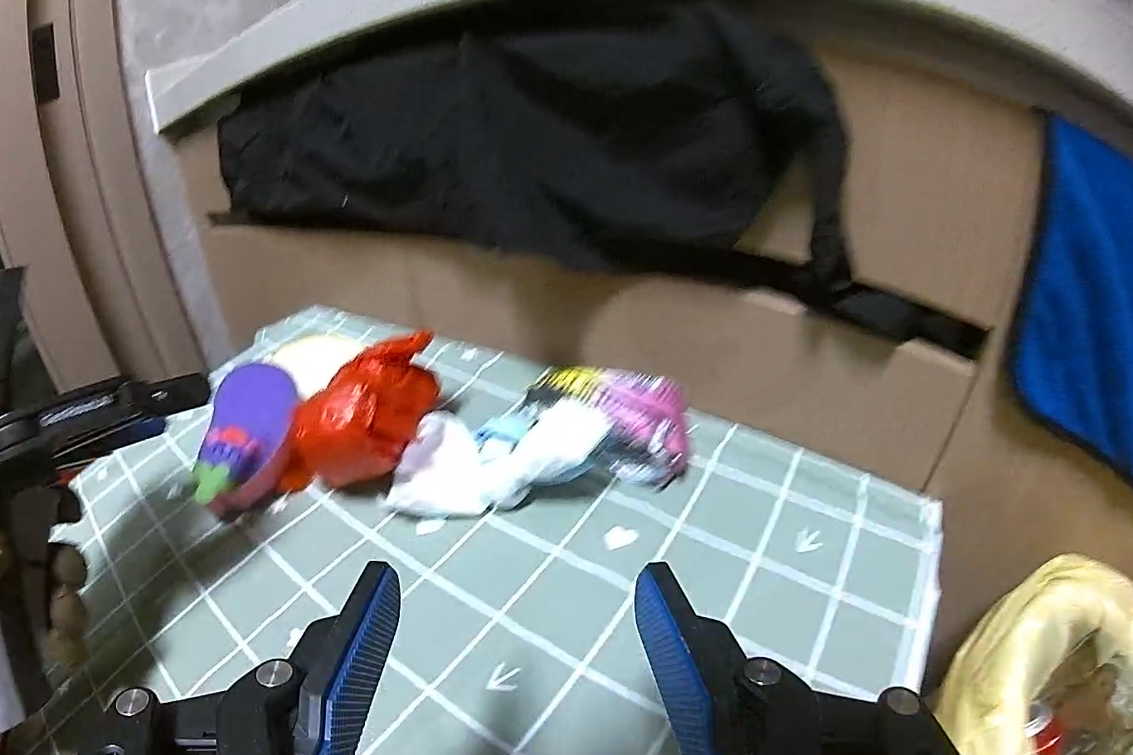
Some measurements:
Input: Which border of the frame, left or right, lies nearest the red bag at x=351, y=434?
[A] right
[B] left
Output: B
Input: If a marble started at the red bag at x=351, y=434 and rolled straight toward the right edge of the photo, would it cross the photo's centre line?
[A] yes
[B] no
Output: A
